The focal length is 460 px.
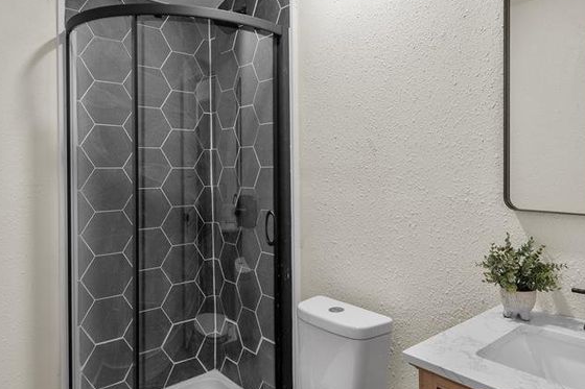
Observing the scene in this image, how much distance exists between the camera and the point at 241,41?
1.94 metres

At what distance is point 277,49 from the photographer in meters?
2.08

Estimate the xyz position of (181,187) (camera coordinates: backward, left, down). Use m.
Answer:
(-1.93, 0.44, -0.04)

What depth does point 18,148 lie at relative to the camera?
7.63 ft

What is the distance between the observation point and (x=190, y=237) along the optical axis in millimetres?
1950

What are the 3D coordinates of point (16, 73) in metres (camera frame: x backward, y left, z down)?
(-2.30, 1.28, -0.58)

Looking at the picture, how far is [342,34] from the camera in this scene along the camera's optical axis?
1845 millimetres

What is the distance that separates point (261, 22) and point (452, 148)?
41.0 inches

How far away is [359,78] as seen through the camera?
1.77 m

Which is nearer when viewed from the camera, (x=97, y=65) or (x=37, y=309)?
(x=97, y=65)

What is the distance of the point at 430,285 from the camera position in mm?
1535

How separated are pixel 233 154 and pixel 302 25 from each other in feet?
2.22

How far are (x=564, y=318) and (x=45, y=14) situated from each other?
8.43 feet

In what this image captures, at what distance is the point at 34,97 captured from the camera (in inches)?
92.7

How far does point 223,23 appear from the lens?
1.88 meters

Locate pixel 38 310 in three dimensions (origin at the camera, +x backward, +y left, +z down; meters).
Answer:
(-2.43, 1.21, 0.55)

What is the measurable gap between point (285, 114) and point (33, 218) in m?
1.32

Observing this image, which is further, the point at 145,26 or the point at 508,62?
the point at 145,26

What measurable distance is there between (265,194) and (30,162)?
118 centimetres

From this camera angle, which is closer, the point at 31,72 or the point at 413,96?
the point at 413,96

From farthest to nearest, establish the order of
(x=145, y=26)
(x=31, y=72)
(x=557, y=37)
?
(x=31, y=72) > (x=145, y=26) > (x=557, y=37)

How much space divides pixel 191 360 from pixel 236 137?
93 centimetres

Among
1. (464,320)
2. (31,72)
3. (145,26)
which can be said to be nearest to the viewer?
(464,320)
